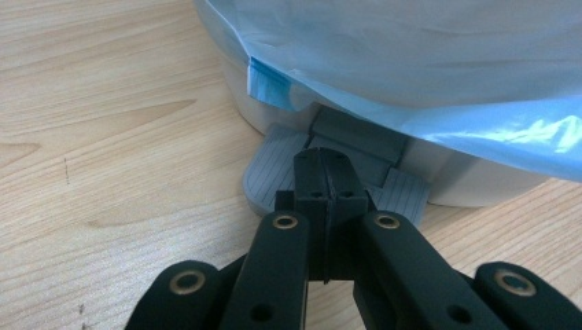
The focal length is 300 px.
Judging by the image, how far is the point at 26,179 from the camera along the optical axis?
4.99 inches

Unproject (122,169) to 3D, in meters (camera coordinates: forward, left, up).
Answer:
(0.131, 0.075, -0.002)

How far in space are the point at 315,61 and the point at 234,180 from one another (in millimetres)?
69

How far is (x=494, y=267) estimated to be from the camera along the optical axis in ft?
0.189

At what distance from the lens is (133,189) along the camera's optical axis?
0.126 metres

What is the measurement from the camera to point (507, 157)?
0.199ft

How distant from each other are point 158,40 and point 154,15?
3.1 centimetres

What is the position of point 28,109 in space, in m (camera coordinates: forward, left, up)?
(0.150, 0.134, 0.028)

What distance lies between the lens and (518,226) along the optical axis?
122 millimetres

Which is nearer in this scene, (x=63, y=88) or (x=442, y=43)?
(x=442, y=43)

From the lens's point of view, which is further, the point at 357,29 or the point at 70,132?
the point at 70,132

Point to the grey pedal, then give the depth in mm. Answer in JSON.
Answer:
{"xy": [271, 172], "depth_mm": 105}

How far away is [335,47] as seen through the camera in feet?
0.242

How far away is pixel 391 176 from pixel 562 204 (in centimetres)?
8.5

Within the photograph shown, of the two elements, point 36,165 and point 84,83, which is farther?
point 84,83

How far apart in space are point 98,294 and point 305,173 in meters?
0.083

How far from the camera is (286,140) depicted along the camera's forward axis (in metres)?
0.115

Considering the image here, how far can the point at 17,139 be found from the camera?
5.46 inches
